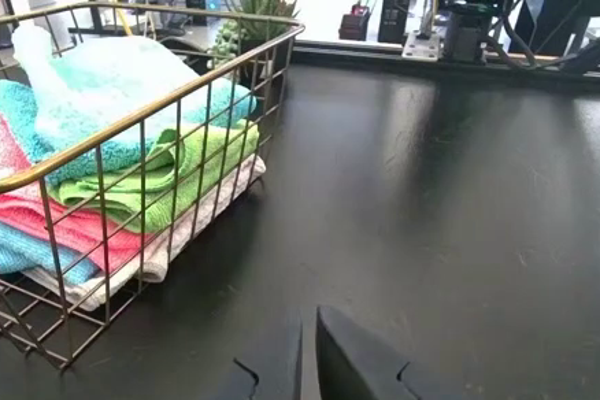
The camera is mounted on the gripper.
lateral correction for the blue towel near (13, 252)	left
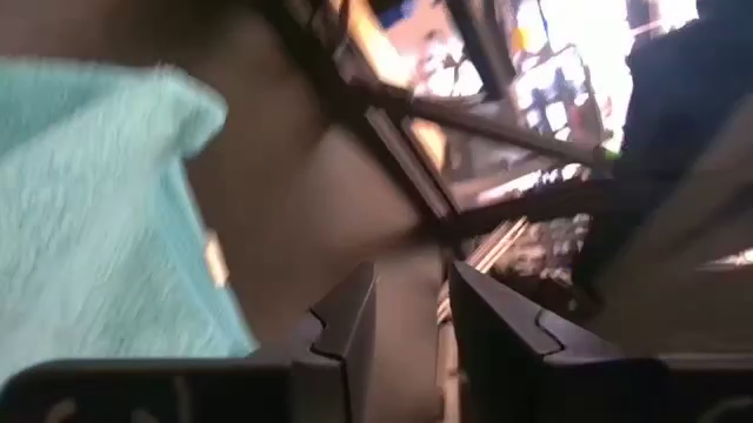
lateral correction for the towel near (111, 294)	left
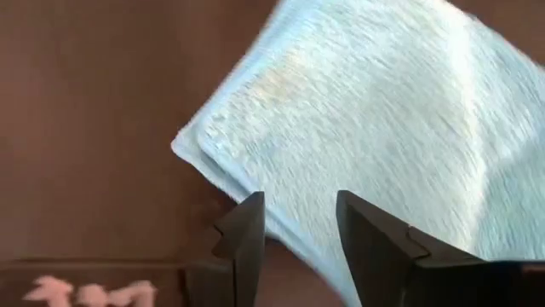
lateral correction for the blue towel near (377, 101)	right
